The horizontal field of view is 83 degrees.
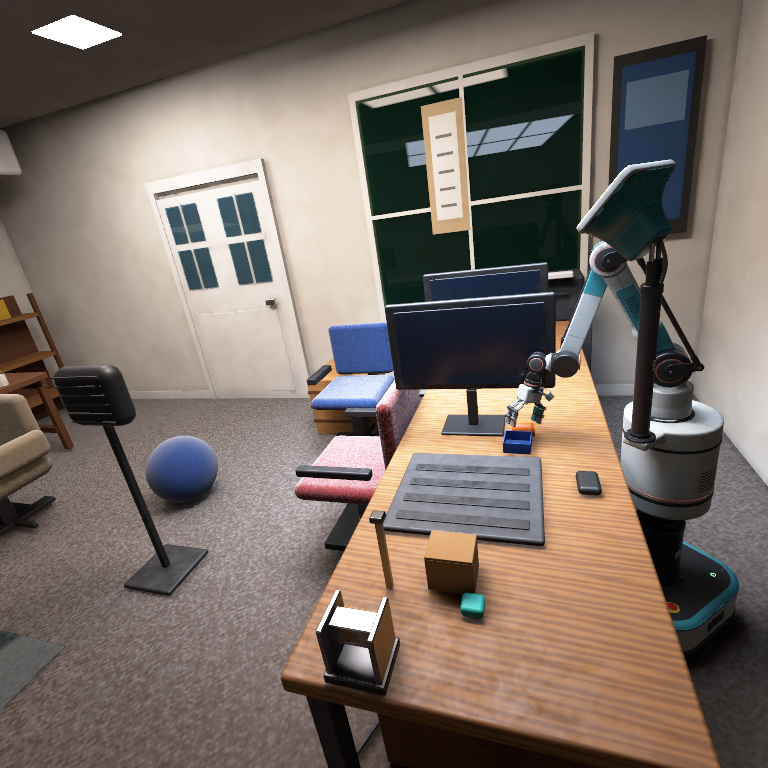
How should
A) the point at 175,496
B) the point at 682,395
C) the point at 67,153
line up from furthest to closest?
the point at 67,153 → the point at 175,496 → the point at 682,395

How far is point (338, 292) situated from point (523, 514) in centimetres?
310.0

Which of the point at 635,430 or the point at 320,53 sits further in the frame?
the point at 320,53

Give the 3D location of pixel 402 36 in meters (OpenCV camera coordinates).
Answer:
(0.132, -2.479, 3.109)

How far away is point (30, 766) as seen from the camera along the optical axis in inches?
62.36

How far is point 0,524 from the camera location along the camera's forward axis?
117.94 inches

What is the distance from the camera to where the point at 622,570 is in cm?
109.7

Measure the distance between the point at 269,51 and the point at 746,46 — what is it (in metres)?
3.185

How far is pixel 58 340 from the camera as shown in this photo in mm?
5358

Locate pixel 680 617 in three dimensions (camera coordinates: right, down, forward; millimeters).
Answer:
(1054, 830, 1549)

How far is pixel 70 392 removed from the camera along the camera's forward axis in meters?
1.998

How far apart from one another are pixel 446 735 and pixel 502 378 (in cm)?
119.2

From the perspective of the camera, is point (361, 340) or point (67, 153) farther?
point (67, 153)

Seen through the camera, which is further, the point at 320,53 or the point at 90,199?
the point at 90,199

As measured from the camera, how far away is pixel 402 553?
1258mm

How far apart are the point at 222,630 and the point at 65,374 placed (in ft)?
4.513

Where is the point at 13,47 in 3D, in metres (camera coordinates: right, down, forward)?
(-2.404, -2.184, 2.828)

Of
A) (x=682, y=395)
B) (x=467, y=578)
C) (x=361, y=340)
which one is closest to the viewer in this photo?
(x=467, y=578)

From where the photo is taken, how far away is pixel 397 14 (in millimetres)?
3067

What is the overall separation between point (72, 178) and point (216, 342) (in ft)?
7.014

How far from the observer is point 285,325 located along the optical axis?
428.1cm

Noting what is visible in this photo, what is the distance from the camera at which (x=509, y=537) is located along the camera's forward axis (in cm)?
122.8

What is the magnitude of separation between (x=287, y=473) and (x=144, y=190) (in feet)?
10.320
